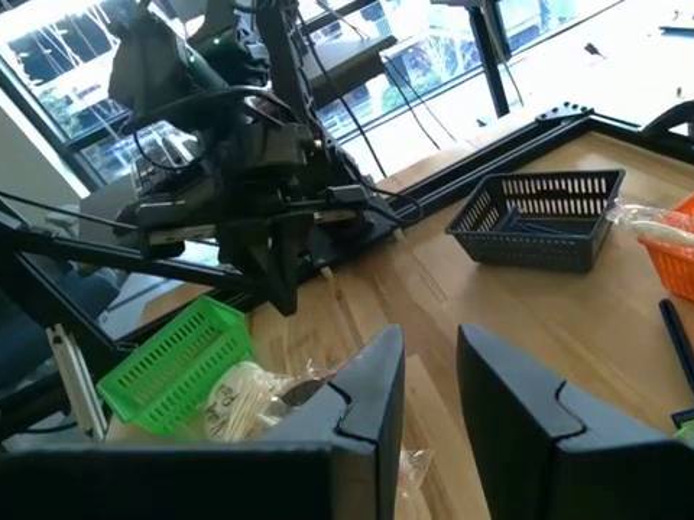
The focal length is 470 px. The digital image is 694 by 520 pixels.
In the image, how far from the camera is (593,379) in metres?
0.338

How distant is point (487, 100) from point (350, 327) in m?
3.049

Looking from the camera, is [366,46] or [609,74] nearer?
[366,46]

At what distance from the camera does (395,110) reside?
3518 millimetres

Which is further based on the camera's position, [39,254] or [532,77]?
[532,77]

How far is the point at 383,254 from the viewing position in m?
0.609

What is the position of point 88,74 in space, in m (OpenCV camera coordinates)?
(-1.675, -1.215, 3.207)

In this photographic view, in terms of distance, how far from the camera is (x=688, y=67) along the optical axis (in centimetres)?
239.8

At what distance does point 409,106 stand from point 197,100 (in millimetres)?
3351

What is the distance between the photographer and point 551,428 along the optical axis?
5.8 centimetres

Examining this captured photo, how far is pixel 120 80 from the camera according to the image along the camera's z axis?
13.77 inches

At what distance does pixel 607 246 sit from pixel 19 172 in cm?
348.1

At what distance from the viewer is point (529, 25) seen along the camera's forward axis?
3.343 meters

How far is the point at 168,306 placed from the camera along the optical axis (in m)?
0.751

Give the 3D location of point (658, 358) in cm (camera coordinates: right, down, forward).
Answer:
(23.2, 7.4, 32.6)

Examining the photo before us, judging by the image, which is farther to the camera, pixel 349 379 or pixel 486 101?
pixel 486 101

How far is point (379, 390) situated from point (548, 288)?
40.7 cm
